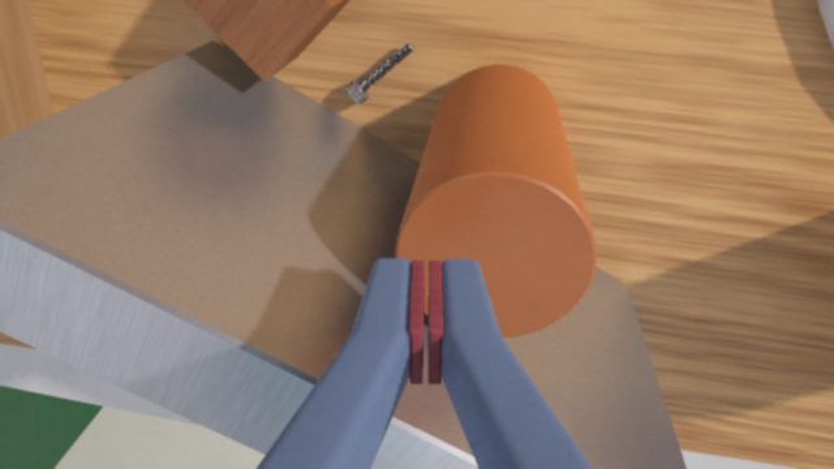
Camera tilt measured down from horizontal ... 58 degrees
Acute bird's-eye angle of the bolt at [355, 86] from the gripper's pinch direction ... 40 degrees
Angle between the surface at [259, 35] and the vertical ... 90 degrees
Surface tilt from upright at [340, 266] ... 0 degrees
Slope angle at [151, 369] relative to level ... 0 degrees
